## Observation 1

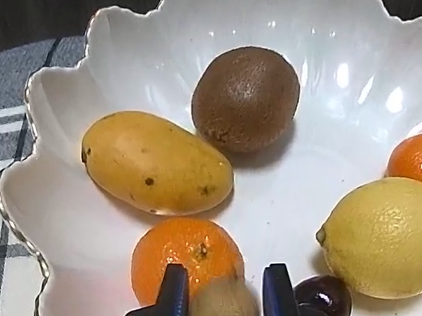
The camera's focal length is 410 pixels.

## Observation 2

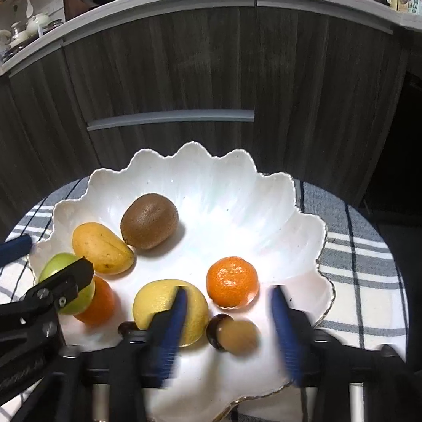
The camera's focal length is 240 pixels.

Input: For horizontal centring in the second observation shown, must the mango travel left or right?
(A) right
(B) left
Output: (A)
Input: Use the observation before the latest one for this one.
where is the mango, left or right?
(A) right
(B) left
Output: (B)
